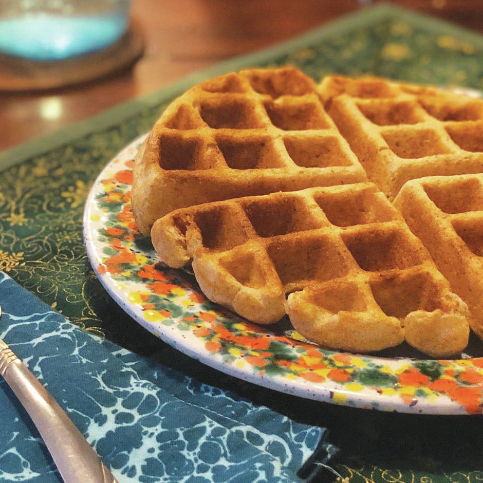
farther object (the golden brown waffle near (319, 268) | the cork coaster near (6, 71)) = cork coaster
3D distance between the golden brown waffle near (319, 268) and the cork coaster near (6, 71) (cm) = 24
